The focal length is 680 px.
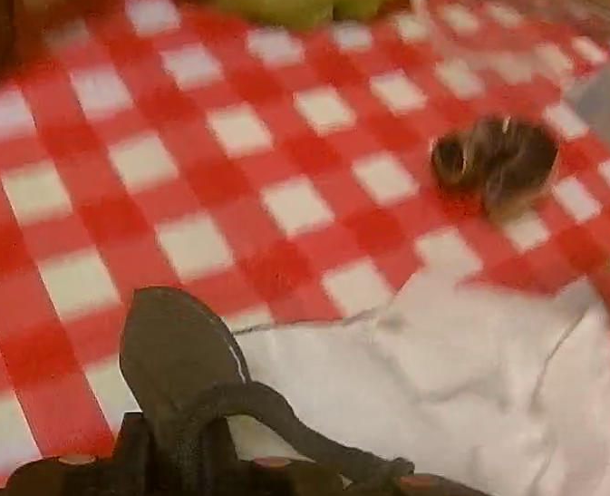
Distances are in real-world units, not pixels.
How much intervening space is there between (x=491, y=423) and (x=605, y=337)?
73 millimetres

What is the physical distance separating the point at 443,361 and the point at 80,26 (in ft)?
0.922

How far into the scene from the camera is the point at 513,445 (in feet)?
0.736

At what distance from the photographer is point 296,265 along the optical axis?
0.297 m

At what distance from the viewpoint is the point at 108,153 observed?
31.3 cm

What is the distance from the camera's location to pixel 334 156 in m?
0.346

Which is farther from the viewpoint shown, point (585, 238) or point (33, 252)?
point (585, 238)

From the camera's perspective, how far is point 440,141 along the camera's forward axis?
1.157ft

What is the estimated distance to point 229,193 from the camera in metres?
0.314

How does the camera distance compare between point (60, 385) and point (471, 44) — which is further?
point (471, 44)

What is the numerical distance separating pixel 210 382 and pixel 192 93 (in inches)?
9.06

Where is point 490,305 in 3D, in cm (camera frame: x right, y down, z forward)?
(7.7, 2.3, 27.0)

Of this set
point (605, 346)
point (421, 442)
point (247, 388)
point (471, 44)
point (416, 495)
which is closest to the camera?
point (416, 495)

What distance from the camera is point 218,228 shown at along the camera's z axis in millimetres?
301

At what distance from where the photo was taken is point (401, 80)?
0.404 meters

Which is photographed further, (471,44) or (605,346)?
(471,44)

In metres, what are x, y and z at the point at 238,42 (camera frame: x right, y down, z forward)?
(-0.037, -0.123, 0.389)

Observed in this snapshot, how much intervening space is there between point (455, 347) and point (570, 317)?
0.061 m

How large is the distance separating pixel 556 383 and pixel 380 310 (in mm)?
77

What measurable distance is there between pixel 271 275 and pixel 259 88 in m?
0.125

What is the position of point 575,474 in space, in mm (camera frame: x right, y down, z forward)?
(103, 82, 228)

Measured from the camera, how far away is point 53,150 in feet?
1.008

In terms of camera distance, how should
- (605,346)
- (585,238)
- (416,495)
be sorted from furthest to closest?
(585,238) → (605,346) → (416,495)
